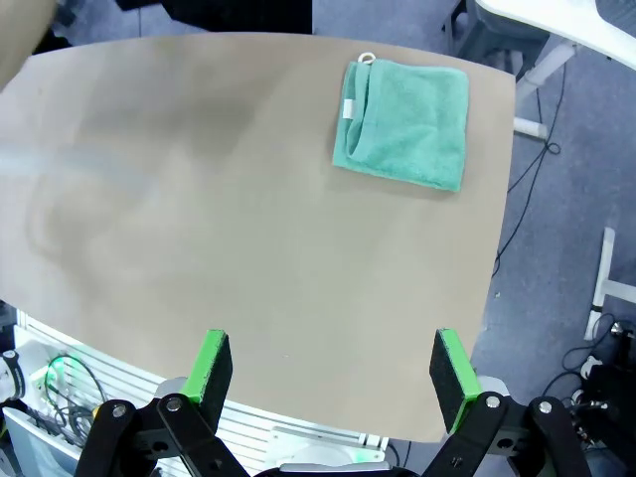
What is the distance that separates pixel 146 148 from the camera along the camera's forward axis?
54.4cm

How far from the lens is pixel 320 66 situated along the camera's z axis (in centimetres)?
50.2

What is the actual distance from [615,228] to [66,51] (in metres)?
2.05

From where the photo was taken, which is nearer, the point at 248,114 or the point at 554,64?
the point at 248,114

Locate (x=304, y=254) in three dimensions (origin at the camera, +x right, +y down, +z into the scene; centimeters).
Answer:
(-2.2, 1.3, 51.7)

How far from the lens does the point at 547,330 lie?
1.31m

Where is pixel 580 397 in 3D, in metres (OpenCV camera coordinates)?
(1.181, 0.683, 1.218)

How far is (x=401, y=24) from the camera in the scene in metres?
1.32

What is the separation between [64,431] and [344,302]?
3.067 feet

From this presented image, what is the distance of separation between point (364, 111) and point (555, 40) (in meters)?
1.47

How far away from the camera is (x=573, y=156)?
4.106ft

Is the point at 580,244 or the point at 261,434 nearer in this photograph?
the point at 261,434

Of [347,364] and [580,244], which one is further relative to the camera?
[580,244]

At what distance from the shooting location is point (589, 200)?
49.28 inches

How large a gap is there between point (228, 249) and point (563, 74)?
1.63m

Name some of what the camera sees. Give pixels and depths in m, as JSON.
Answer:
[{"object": "folded mint green towel", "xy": [407, 123], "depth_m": 0.468}]

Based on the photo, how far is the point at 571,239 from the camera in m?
1.27

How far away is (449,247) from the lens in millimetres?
489
